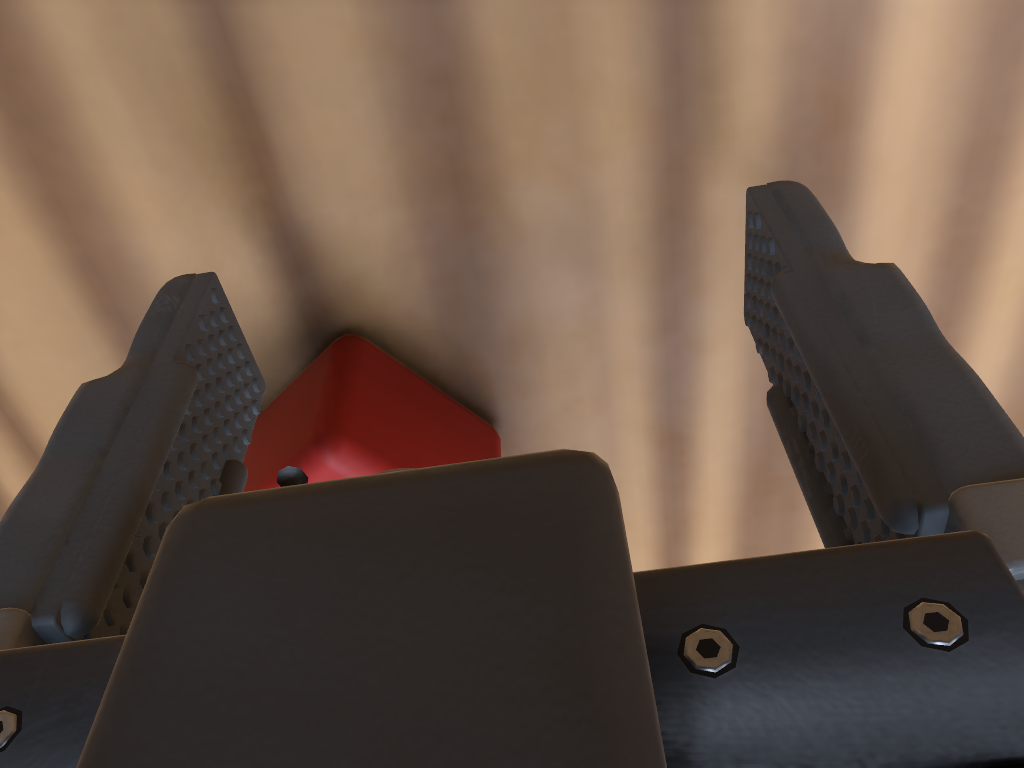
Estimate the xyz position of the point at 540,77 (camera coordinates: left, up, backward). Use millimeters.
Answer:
(-6, 62, -171)

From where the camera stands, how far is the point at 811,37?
0.550ft

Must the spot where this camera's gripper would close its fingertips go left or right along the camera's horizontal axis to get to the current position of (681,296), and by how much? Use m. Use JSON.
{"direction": "right", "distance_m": 0.046}

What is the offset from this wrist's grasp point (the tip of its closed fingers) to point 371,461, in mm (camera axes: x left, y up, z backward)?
(26, -34, -23)

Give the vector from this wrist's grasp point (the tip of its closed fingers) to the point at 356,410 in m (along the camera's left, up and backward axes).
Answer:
(0.030, -0.023, -0.029)

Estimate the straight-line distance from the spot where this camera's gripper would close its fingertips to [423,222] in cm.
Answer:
4.2

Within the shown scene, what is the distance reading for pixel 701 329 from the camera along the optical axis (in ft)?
0.70

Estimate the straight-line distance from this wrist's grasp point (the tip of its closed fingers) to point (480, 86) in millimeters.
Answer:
46

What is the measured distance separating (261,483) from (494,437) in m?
0.06

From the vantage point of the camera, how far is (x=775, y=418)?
0.14 metres

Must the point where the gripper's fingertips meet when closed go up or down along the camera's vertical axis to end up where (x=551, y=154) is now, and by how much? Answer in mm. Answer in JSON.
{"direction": "up", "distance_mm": 33}

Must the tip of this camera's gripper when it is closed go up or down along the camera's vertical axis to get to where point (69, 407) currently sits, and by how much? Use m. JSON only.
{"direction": "down", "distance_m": 0.020}

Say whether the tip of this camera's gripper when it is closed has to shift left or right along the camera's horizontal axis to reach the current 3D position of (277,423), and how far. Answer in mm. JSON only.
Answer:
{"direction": "left", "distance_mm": 52}

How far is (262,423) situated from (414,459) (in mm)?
47

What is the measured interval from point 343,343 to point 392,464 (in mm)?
36

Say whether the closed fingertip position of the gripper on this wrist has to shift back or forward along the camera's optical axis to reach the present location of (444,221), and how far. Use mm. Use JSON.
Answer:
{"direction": "forward", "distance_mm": 34}

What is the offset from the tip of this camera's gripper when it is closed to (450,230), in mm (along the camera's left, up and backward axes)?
(10, 18, -35)

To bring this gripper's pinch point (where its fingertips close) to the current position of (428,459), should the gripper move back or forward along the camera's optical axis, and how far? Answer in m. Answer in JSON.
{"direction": "forward", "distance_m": 0.038}

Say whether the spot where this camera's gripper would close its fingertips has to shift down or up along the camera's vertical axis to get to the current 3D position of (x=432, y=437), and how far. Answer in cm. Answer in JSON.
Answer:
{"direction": "down", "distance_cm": 3.0}

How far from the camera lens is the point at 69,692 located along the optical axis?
74mm
